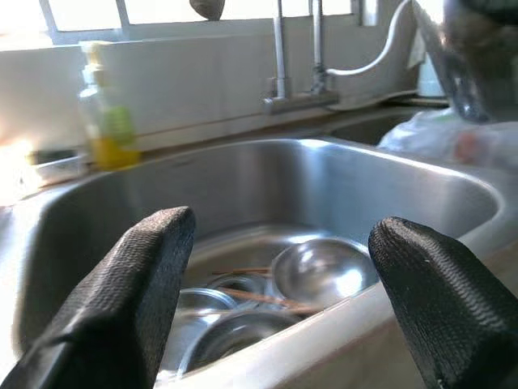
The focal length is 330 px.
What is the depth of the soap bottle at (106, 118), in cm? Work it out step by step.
Actual size ≈ 18.8 cm
Edge pixels: (86, 42), (120, 169)
Apparent size = √((120 − 86)² + (169 − 42)²) = 131 px
Depth = focal length × actual size / apparent size = 330 × 18.8 / 131 = 47.4 cm
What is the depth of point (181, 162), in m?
0.574
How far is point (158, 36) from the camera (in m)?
0.610
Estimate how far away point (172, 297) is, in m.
0.081
